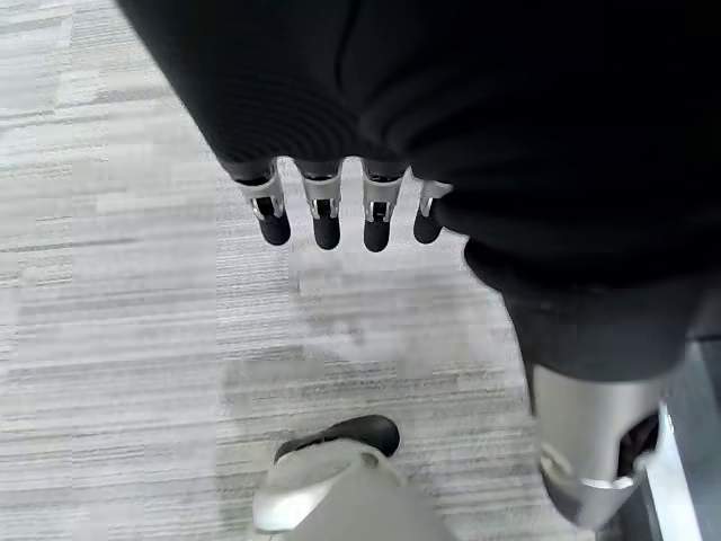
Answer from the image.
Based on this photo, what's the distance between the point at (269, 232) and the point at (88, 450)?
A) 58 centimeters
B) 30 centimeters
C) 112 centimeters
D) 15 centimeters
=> A) 58 centimeters
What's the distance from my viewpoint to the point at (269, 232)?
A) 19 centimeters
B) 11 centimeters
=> A) 19 centimeters
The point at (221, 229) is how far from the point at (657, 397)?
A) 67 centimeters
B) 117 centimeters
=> A) 67 centimeters
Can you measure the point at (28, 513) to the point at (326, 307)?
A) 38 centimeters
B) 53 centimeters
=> B) 53 centimeters
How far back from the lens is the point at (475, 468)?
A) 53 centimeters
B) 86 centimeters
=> A) 53 centimeters
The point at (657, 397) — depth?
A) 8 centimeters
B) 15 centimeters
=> A) 8 centimeters
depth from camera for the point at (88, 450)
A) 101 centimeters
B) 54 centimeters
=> B) 54 centimeters
